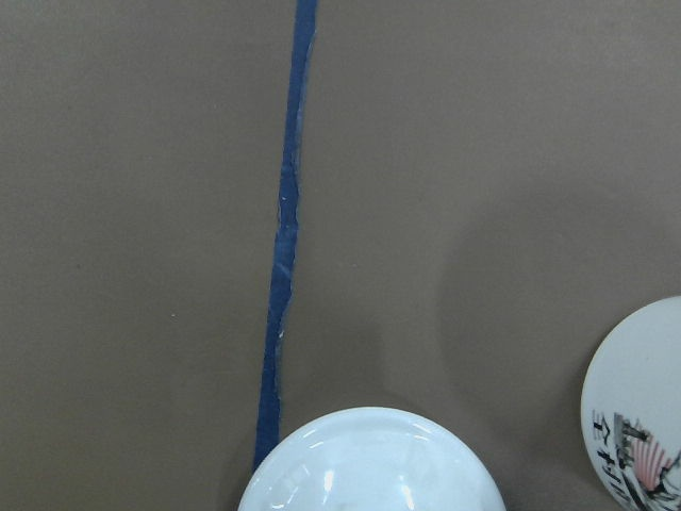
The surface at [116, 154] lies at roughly 21 cm from the camera.
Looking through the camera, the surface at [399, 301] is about 21 cm away.
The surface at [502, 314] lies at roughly 21 cm from the camera.
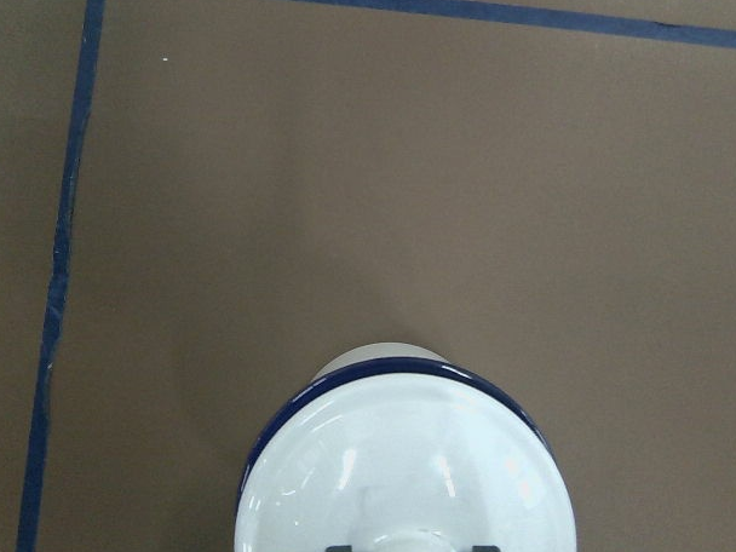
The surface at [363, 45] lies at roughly 29 cm from the camera.
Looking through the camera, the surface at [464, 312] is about 29 cm away.
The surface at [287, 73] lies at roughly 29 cm from the camera.
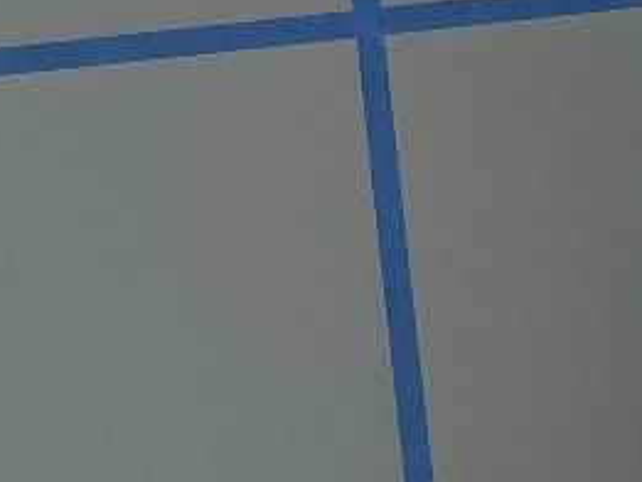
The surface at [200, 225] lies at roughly 40 cm from the camera.
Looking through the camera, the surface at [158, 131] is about 40 cm away.
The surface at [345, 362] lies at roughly 39 cm from the camera.
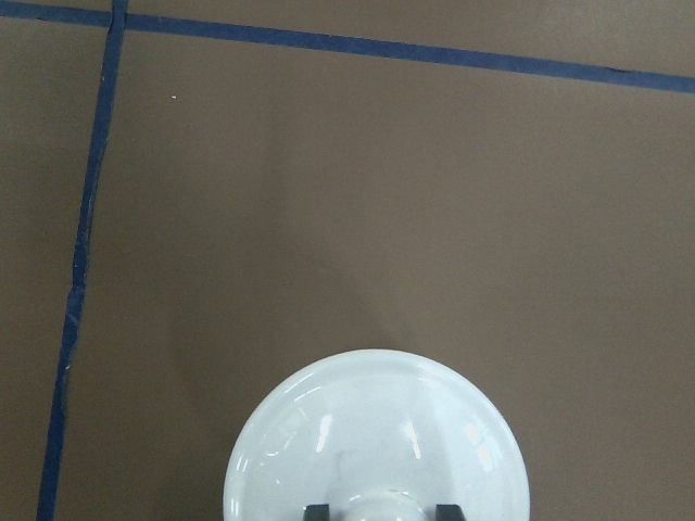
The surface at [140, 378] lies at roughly 29 cm from the camera.
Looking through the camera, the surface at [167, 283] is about 29 cm away.
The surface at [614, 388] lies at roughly 29 cm from the camera.
